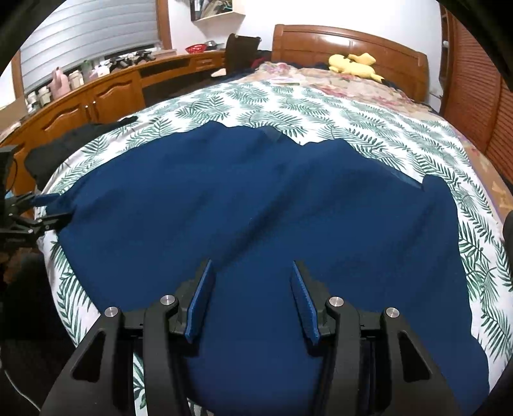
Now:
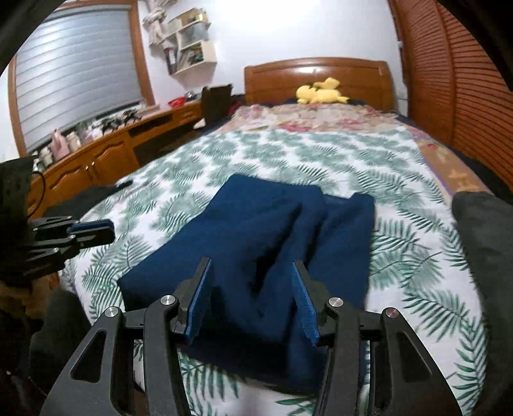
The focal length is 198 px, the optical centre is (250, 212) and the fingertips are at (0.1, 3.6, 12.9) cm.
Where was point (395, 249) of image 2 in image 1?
[469, 255]
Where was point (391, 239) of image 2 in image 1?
[463, 242]
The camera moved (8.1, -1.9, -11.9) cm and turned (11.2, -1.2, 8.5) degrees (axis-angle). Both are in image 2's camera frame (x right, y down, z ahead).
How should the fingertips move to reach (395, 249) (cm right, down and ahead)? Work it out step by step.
Same point in image 1: (469, 255)
Lens distortion: too large to triangulate
Depth by eye ≈ 23.1 cm
Right of the camera ≈ 21.4 cm
Down from the camera ≈ 5.5 cm
Offset = (right, down, depth) − fingertips = (21.4, 5.5, 23.1) − (0.1, 3.6, 12.9) = (21.3, 1.9, 10.2) cm
Between the fingers? no
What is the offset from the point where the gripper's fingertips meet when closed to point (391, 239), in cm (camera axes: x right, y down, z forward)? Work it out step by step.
Same point in image 1: (463, 242)
Lens distortion: too large to triangulate
Depth by eye ≈ 25.1 cm
Right of the camera ≈ 22.1 cm
Down from the camera ≈ 4.3 cm
Offset = (right, down, depth) − fingertips = (22.1, 4.3, 25.1) − (0.1, 3.6, 12.9) = (22.0, 0.7, 12.2) cm
Between the fingers? no
